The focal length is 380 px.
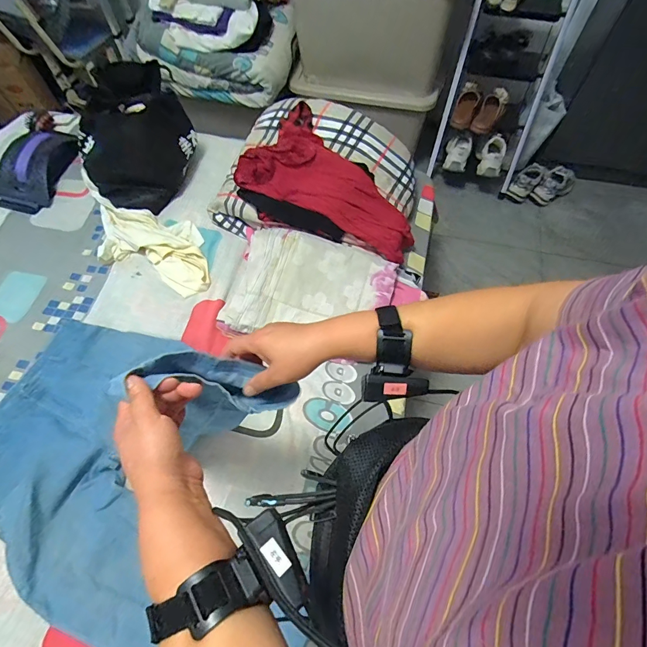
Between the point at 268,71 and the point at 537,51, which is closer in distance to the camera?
the point at 268,71

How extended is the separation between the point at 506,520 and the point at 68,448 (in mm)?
963

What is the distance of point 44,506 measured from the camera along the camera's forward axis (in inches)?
31.17

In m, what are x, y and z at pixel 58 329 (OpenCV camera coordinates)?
(-0.731, 0.015, 1.037)

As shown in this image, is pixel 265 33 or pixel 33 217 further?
pixel 265 33

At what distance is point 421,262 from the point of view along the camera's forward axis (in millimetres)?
1146

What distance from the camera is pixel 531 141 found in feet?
6.085

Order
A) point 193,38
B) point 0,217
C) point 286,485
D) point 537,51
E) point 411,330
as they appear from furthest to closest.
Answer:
1. point 537,51
2. point 193,38
3. point 0,217
4. point 286,485
5. point 411,330

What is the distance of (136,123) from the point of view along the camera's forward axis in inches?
44.74

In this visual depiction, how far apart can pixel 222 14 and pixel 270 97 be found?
1.165 ft

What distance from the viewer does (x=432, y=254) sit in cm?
167.9

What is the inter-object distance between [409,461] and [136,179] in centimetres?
119.7

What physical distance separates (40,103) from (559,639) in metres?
2.979

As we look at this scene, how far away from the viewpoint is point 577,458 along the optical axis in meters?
0.187

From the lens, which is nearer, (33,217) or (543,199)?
(33,217)

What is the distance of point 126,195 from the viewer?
1.161 meters

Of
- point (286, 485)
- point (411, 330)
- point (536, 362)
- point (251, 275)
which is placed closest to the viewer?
point (536, 362)

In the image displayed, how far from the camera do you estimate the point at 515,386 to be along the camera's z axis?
9.89 inches

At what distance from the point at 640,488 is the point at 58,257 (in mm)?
1402

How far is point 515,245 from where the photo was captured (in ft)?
6.038

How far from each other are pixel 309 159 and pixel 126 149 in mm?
560

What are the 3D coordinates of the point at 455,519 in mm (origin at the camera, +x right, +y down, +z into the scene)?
(79, 117, 224)

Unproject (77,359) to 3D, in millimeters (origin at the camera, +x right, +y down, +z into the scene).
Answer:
(-622, 91, 949)
